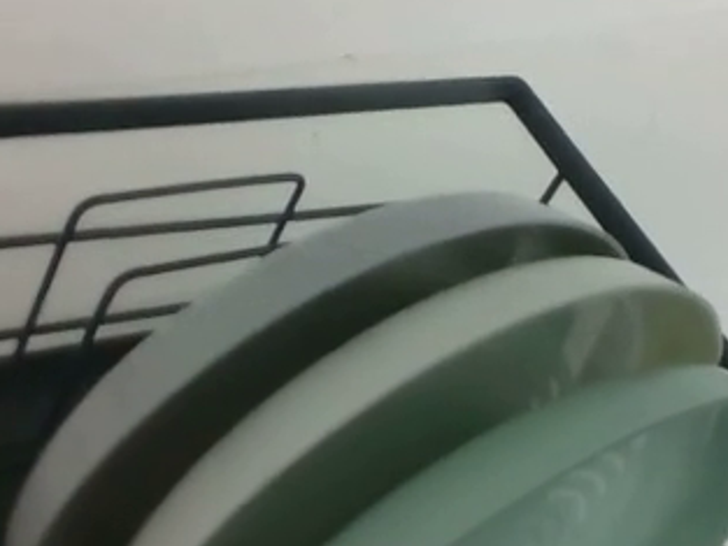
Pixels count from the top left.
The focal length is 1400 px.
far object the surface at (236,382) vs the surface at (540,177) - The surface at (540,177)
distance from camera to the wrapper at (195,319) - No wrapper in view
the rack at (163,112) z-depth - 42.7 centimetres
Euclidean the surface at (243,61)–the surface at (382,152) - 9.4 centimetres
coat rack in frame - N
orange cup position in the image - No orange cup in this image
